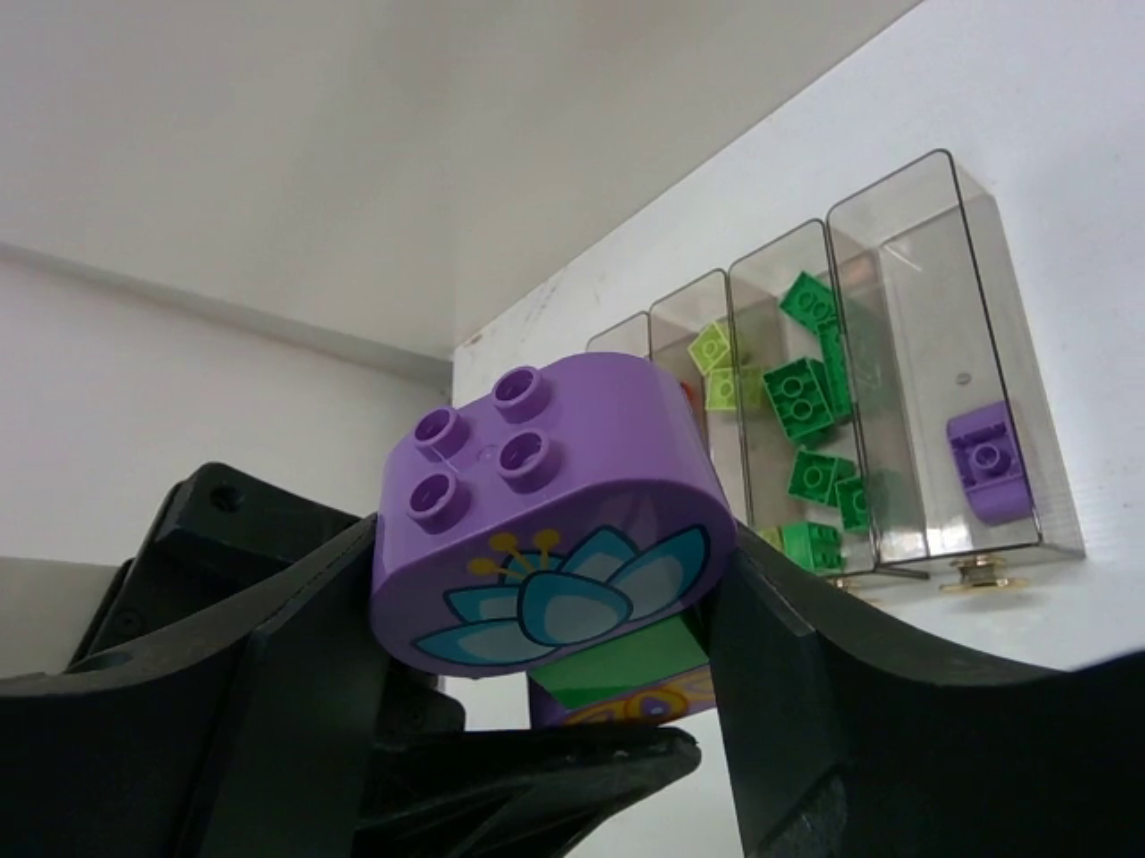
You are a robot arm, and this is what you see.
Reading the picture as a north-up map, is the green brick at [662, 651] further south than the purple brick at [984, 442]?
yes
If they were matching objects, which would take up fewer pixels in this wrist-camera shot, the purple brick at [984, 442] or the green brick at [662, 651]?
the purple brick
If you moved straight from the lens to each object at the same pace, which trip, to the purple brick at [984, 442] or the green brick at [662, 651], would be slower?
the purple brick
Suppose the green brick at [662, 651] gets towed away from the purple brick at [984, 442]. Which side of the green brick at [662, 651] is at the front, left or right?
left
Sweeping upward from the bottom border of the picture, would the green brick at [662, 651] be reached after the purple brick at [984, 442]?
no
